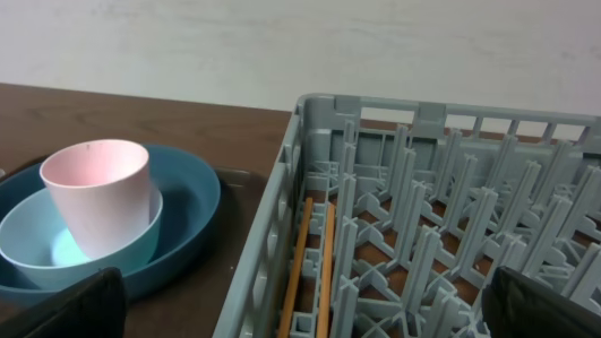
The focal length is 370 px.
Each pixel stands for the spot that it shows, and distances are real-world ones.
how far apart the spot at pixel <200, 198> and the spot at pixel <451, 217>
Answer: They're about 25.0 centimeters apart.
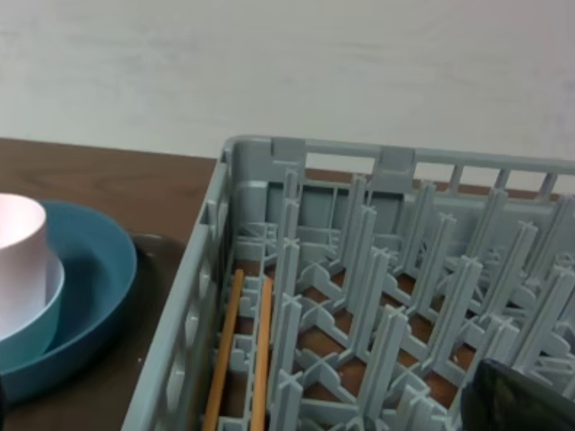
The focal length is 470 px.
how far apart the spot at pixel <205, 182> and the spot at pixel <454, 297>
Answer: They're about 33.3 centimeters apart.
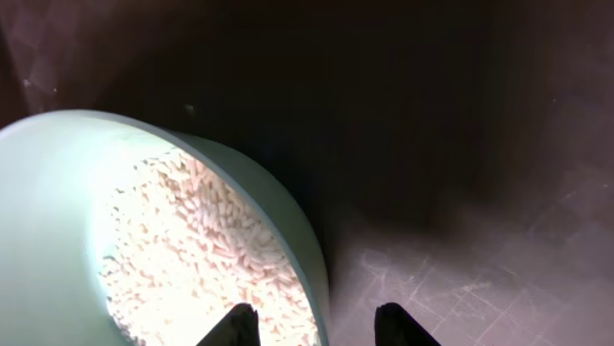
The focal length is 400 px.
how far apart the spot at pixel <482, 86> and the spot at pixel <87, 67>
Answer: They're about 13.3 centimeters apart.
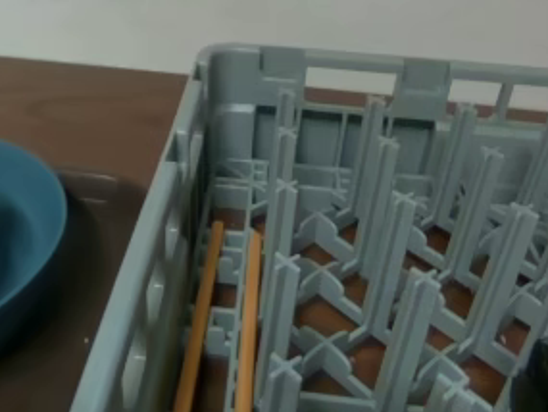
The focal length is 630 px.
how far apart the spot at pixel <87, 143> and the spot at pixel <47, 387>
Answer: They're about 24.3 centimeters apart.
